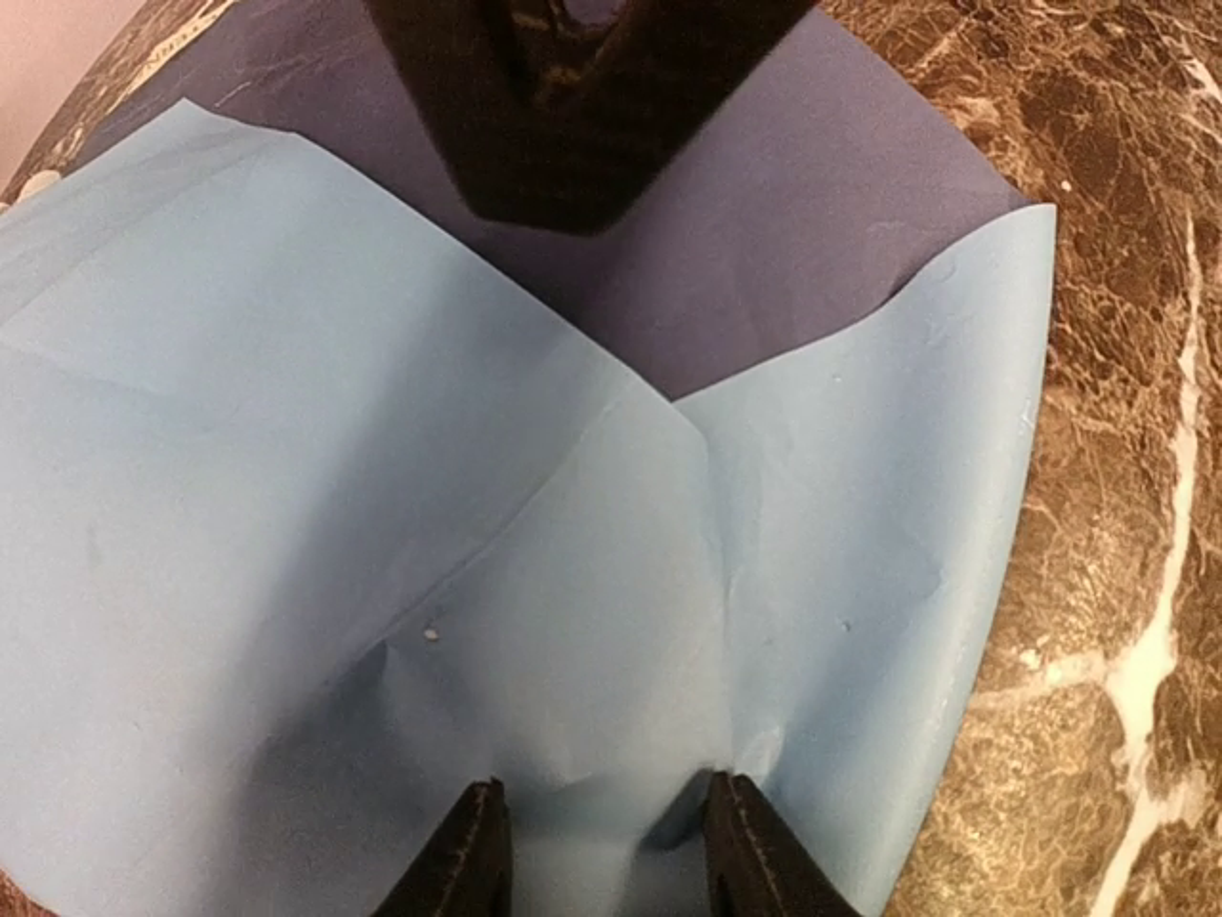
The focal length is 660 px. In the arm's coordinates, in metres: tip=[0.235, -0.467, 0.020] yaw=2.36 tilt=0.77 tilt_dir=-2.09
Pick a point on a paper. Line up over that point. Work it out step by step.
Paper: pixel (358, 543)
Where the gripper would land: (614, 803)
Gap right in the picture ≈ -0.048 m
Gap up in the picture ≈ 0.045 m
Picture right, in the arm's axes = (cos(yaw), sin(yaw)) = (cos(2.36), sin(2.36)) = (-0.710, 0.704)
Picture up, in the arm's axes = (-sin(yaw), cos(yaw)) = (-0.704, -0.710)
Move = gap right × picture right + gap up × picture up = -0.048 × (-0.710, 0.704) + 0.045 × (-0.704, -0.710) = (0.002, -0.066) m
Goal = tip + move = (0.235, -0.467) + (0.002, -0.066) = (0.237, -0.533) m
Distance to move = √(0.002² + (-0.066)²) = 0.066 m
Lined up already (within 0.02 m)? 0.066 ≥ 0.02, so no
